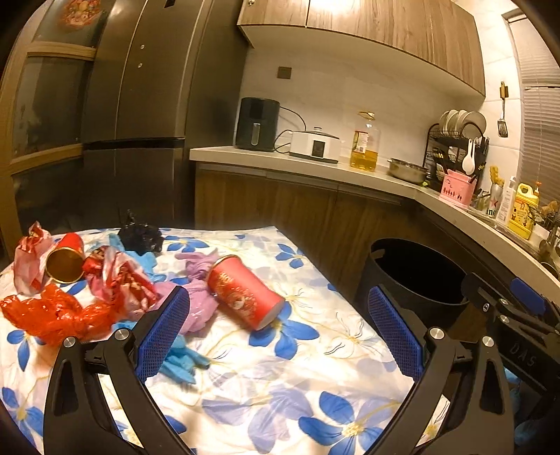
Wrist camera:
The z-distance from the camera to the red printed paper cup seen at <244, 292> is 0.23 m.
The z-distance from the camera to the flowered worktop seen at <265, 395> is 0.17 m.
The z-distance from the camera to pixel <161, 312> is 0.08 m.
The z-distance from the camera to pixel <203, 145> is 0.94 m.
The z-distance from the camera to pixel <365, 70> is 1.05 m.
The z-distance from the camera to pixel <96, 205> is 0.86 m.
